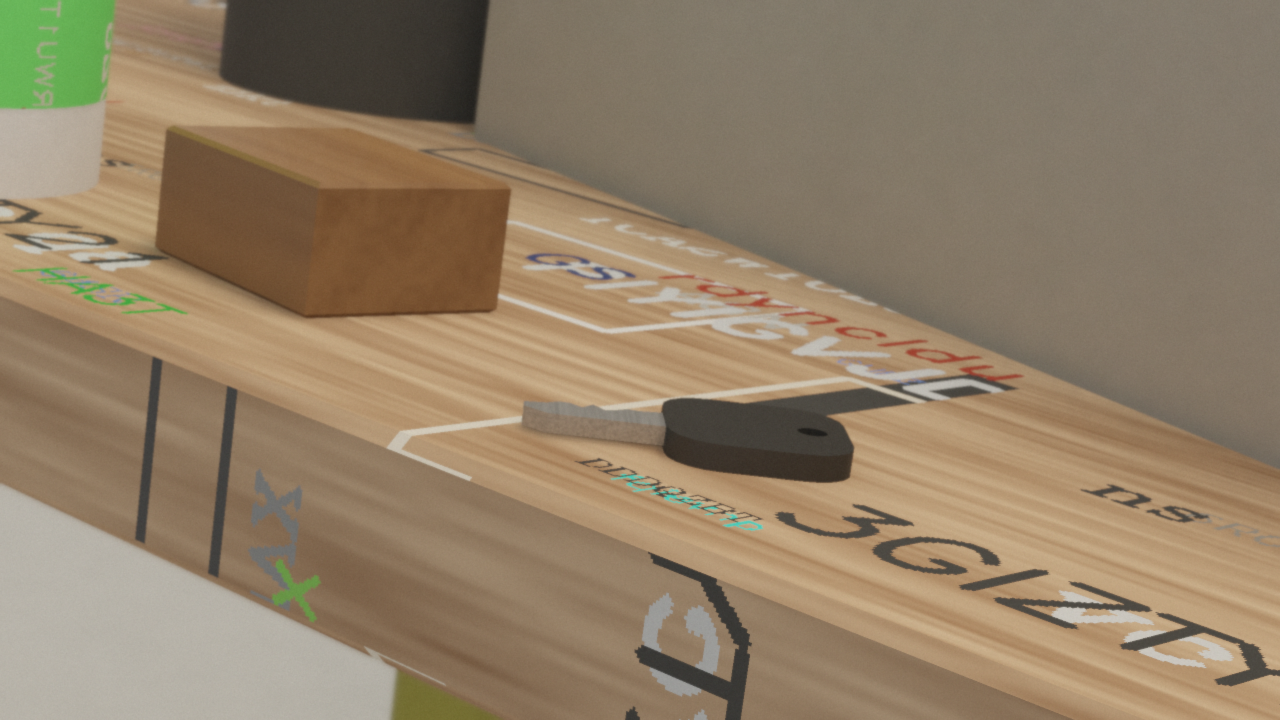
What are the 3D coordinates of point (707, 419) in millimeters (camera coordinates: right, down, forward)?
(9, 8, 369)

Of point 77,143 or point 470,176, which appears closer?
point 470,176

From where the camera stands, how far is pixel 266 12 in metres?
0.62

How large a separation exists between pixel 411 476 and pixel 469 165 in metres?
0.22

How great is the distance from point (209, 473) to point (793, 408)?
0.265 feet

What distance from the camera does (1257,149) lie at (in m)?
0.40

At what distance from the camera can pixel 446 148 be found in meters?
0.58

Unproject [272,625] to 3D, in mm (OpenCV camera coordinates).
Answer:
(-368, 266, 2866)

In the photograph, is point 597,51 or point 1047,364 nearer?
point 1047,364

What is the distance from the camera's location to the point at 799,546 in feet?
1.08

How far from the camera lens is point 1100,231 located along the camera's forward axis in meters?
0.43

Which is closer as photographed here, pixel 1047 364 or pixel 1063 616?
pixel 1063 616

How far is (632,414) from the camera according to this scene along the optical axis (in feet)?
1.21

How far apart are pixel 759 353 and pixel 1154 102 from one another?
0.07 m

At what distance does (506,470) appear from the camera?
0.34 metres

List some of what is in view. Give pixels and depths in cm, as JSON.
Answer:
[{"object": "key", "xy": [715, 435], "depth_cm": 36.1}]

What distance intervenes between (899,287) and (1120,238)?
55 millimetres

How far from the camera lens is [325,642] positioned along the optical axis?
283.6cm
